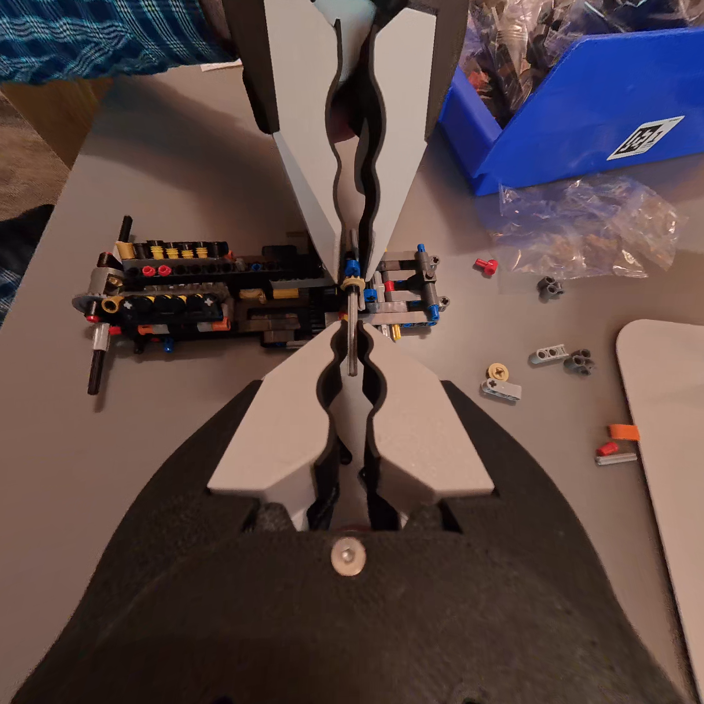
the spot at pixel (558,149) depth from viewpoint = 21.2 cm.
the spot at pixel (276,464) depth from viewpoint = 6.8 cm.
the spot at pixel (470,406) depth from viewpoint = 8.5 cm.
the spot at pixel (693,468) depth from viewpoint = 17.4 cm.
